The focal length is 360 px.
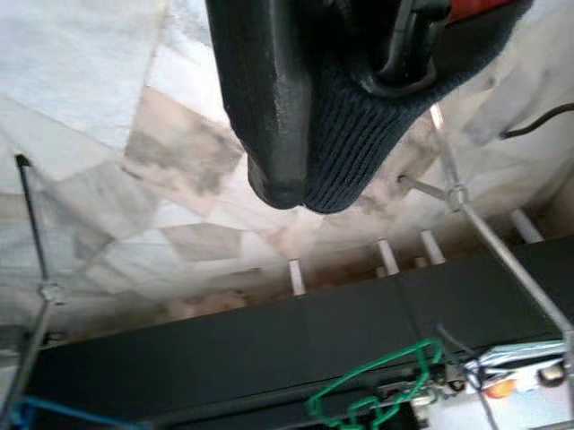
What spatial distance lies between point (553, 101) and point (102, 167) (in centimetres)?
134.2

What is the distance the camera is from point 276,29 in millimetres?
64

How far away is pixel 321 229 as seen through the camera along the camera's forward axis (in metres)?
1.407

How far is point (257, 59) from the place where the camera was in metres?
0.069

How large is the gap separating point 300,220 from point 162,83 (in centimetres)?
68.9

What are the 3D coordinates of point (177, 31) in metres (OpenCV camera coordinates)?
(-0.234, -0.409, 0.760)

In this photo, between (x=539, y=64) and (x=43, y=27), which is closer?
(x=43, y=27)

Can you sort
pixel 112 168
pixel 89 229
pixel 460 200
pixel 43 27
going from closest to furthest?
pixel 43 27 → pixel 460 200 → pixel 112 168 → pixel 89 229

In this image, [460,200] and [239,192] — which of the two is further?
[239,192]

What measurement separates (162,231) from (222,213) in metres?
0.228

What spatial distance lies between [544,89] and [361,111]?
4.125 ft

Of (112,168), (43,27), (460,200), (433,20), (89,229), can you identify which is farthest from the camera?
(89,229)

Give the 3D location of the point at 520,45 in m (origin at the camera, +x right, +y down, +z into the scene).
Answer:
(0.594, -0.451, 0.897)

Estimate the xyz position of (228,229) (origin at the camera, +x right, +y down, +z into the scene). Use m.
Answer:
(-0.213, 0.026, 1.316)

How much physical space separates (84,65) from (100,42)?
70mm

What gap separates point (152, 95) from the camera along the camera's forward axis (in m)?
0.862

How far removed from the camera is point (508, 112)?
1.070m

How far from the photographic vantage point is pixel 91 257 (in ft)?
4.326

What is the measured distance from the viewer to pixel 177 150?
0.999 m

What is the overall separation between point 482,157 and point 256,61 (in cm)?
134.5

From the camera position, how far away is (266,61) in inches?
2.72

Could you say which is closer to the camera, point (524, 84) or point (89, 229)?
point (524, 84)

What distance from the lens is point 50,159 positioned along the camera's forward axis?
0.954 meters
